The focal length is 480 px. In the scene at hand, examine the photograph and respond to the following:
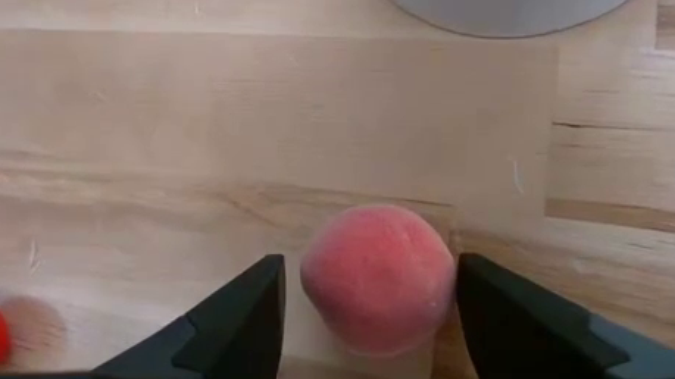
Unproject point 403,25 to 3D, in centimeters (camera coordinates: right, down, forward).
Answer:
(1.9, -4.8, 13.9)

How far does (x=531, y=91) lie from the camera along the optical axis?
4.92 inches

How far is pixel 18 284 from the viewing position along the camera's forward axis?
14.4 cm

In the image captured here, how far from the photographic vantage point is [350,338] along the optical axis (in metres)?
0.099

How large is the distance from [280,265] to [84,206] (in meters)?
0.082

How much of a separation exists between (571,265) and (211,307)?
82mm

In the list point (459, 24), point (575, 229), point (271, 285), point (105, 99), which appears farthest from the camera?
point (105, 99)

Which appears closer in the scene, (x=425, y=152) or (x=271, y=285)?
(x=271, y=285)

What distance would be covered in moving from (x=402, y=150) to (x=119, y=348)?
95 mm

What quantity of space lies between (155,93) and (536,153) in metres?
0.115

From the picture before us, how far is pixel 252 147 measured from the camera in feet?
0.456

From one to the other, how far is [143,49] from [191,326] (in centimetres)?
12.0

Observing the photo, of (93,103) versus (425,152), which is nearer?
(425,152)

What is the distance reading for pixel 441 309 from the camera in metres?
0.100

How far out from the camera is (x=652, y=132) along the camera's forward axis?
115mm

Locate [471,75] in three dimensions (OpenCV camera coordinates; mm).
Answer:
(36, -31, 130)

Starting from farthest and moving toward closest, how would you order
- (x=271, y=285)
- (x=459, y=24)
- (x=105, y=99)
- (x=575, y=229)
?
(x=105, y=99), (x=459, y=24), (x=575, y=229), (x=271, y=285)

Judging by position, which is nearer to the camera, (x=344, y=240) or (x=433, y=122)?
(x=344, y=240)

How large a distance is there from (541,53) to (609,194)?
41 mm

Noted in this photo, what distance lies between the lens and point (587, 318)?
72mm

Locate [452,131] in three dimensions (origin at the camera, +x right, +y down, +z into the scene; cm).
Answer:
(3.0, -1.5, 12.7)

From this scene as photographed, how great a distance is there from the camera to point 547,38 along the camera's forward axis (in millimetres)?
128

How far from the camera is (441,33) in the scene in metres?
0.136
